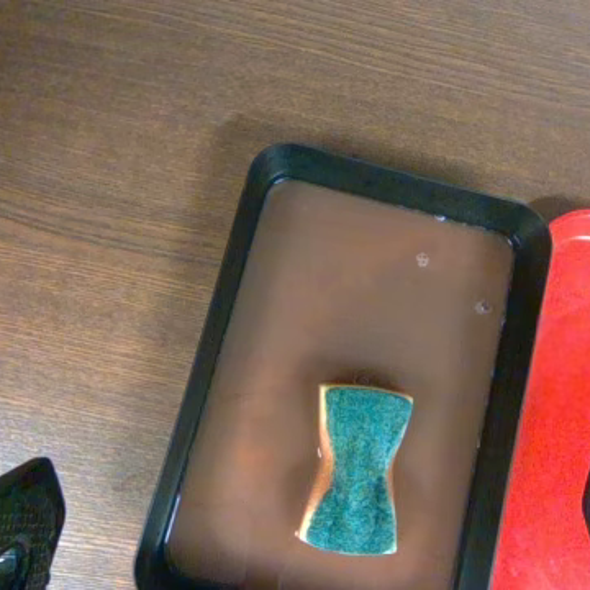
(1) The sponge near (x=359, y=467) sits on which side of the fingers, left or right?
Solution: Right, as far as I can tell.
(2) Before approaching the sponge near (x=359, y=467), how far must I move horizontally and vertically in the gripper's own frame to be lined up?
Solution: To center the sponge near (x=359, y=467) on the tool axis, the gripper moves 1.8 cm to the right and 14.5 cm down.
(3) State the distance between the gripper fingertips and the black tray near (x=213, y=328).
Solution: 22.9 cm in a straight line.
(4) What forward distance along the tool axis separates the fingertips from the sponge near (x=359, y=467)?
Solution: 15.5 cm along the approach axis.
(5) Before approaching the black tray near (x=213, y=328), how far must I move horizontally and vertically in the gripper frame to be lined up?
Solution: It's 6.7 cm to the left and 8.3 cm down.
